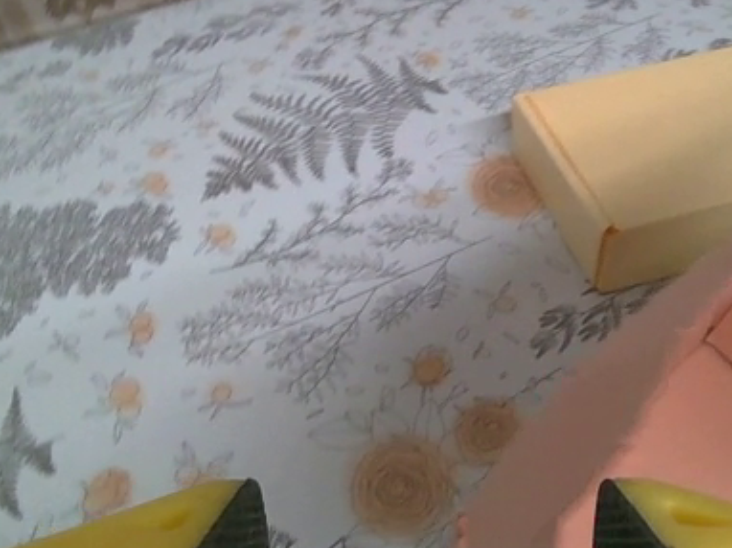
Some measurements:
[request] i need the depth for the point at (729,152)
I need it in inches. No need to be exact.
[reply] 13 in
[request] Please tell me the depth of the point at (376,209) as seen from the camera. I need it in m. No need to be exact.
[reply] 0.39 m
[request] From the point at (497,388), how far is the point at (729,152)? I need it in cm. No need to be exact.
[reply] 16 cm
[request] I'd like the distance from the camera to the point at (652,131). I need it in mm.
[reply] 349 mm
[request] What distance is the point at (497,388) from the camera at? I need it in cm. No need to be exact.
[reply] 32 cm
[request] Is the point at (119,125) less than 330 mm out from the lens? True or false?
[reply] false
